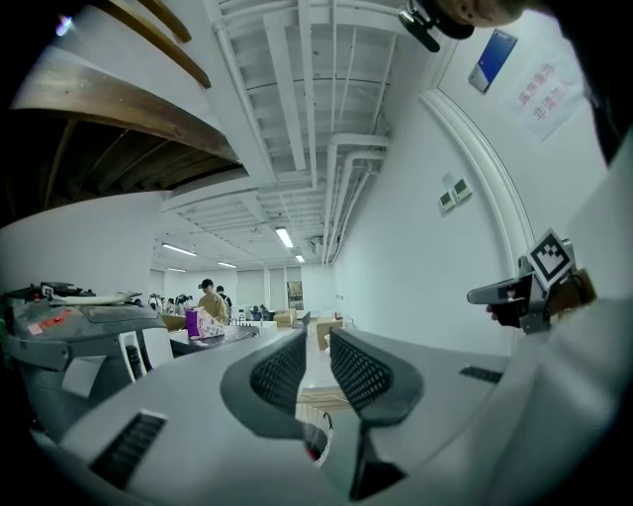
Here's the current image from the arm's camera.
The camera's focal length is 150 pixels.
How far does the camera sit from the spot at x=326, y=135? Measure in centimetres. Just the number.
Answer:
126.6
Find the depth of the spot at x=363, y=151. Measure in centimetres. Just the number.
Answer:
112.9
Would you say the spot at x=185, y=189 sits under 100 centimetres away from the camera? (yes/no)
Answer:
No
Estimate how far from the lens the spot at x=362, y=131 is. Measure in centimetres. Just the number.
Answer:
121.2
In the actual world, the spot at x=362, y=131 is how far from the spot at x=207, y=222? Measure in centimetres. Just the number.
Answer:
323.1
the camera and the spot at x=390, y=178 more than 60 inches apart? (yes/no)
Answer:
No
